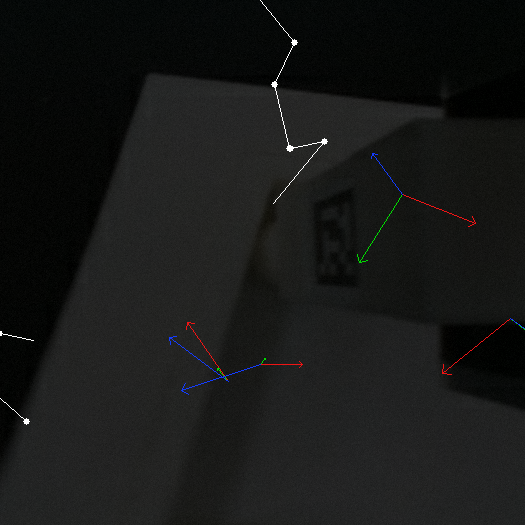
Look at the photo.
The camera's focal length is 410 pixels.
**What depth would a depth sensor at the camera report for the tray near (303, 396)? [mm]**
roughly 150mm

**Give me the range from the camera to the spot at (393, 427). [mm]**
roughly 153mm

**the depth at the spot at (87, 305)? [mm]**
roughly 119mm

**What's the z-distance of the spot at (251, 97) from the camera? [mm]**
roughly 126mm

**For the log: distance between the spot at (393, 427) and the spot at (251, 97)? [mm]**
roughly 118mm

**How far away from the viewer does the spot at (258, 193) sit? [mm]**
roughly 125mm

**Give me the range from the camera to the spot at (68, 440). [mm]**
roughly 118mm

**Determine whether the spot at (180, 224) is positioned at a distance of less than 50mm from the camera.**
nope

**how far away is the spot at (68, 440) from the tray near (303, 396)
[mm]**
roughly 51mm

